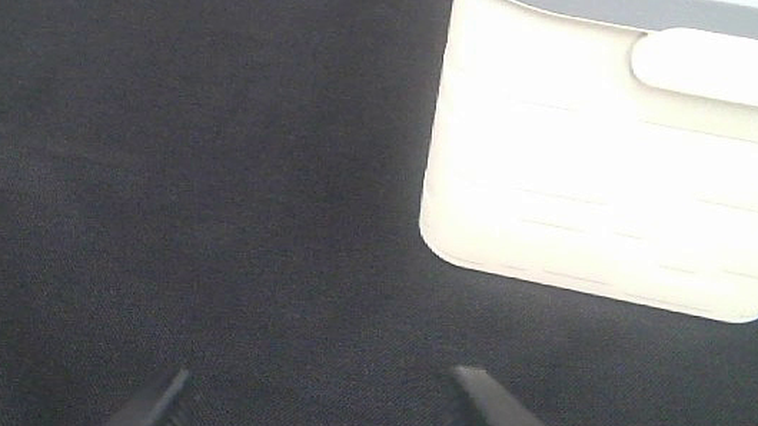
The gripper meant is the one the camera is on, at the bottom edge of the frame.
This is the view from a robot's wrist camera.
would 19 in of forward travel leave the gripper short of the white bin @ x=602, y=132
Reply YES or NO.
NO
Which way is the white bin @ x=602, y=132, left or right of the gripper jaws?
right
